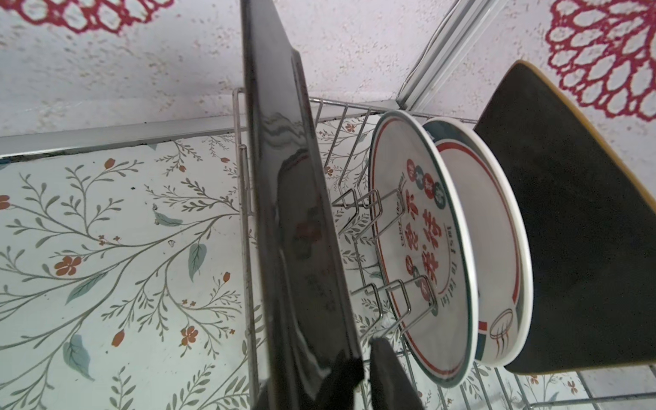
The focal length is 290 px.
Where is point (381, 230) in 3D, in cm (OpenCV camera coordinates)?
(5.6, 2.5, 29.9)

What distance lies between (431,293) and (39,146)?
38.1 cm

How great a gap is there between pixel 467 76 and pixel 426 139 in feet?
1.233

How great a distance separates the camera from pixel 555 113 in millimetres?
194

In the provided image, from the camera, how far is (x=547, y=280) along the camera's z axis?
9.22 inches

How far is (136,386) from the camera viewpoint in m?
0.219

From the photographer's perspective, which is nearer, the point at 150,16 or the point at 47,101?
the point at 150,16

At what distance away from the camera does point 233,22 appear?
29.9 cm

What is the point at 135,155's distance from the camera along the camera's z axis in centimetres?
29.6

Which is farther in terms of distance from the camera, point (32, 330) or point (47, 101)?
point (47, 101)

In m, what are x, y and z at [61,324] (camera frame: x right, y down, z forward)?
(-0.192, 0.081, 0.220)

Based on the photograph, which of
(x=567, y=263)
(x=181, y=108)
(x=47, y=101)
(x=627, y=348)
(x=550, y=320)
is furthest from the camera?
(x=181, y=108)

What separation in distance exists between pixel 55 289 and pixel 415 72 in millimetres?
535

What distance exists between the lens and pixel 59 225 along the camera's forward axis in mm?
248

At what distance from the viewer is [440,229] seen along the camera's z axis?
0.208 meters

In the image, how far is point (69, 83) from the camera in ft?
0.911

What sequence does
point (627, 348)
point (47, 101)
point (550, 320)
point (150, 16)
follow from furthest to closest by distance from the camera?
point (47, 101) > point (150, 16) > point (550, 320) > point (627, 348)

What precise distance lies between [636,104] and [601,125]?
0.115ft

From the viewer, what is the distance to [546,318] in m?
0.238

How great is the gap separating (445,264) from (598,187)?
0.350 ft

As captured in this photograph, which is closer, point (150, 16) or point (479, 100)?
point (150, 16)

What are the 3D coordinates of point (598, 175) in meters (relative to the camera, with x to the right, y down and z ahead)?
(0.173, -0.018, 0.176)

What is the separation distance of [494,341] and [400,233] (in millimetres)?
114
